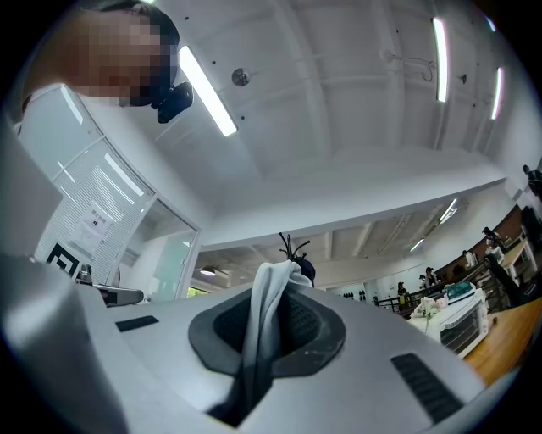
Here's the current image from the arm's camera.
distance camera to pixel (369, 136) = 77.5in
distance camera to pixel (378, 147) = 79.8in
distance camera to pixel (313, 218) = 65.9in
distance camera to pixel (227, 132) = 52.2in
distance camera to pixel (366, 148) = 83.6in
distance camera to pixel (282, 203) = 81.4in
